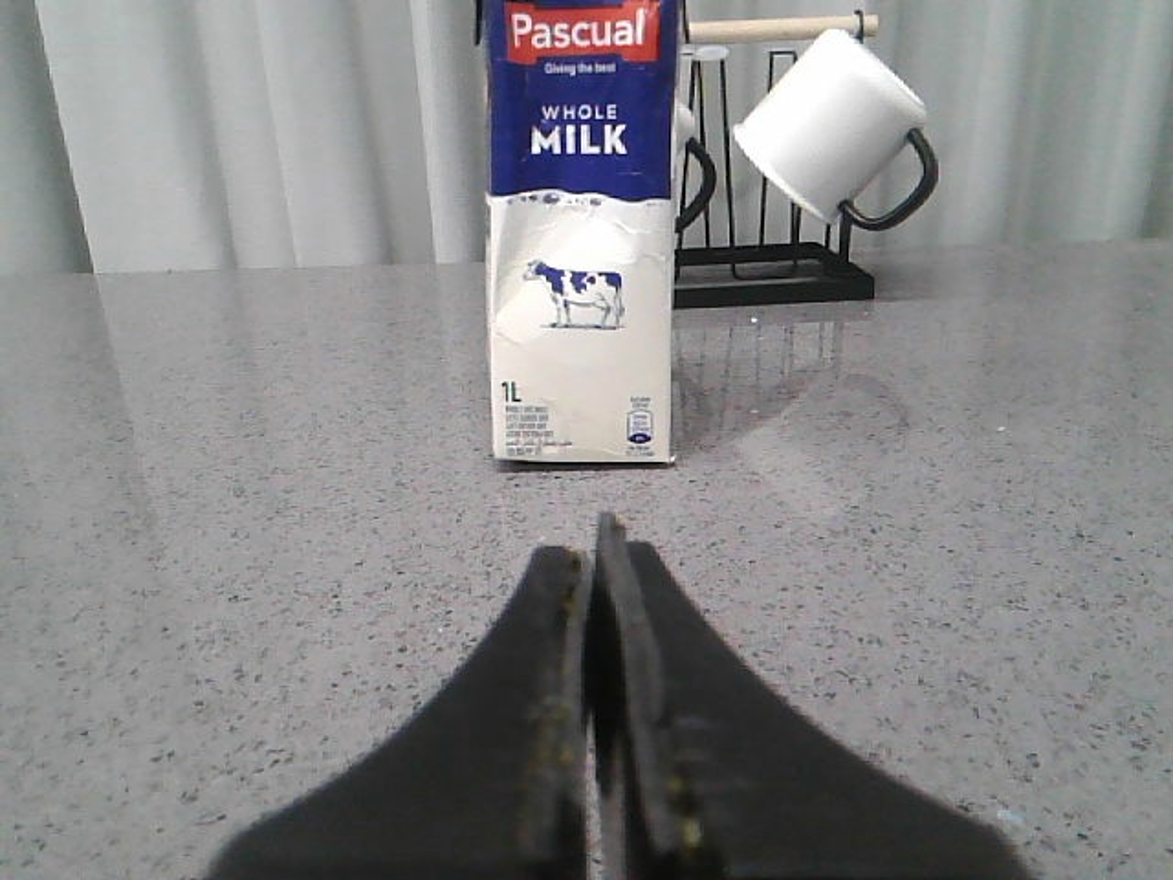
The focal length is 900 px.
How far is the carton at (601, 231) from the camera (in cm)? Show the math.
Real span ≈ 6.9 cm
Opposite edges: (490, 231), (671, 231)
Span in pixels = 671 - 490 = 181 px
Depth = focal length · real span / span in pixels = 900 · 6.9 / 181 = 34.3 cm
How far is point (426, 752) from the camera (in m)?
0.07
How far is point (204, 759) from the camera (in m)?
0.23
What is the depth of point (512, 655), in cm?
8.8
